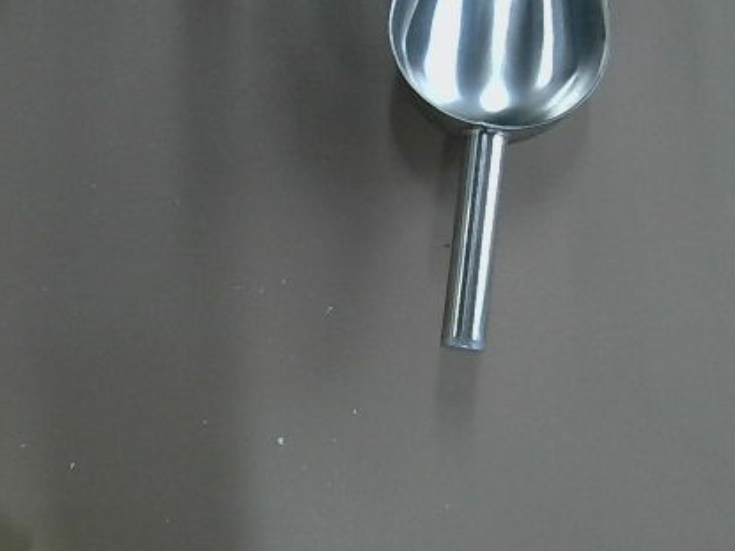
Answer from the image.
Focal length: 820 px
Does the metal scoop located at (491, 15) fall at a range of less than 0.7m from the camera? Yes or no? Yes.
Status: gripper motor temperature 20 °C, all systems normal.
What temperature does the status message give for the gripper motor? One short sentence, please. The gripper motor temperature is 20 °C.
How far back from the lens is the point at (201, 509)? 0.382m.
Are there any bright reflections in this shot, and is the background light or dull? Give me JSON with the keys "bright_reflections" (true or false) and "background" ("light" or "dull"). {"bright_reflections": true, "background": "dull"}
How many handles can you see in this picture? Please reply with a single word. One
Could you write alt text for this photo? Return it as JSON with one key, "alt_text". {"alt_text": "A shiny metal scoop with a straight handle, partly cut off by the top edge, on a plain grey-brown surface dotted with tiny white specks."}
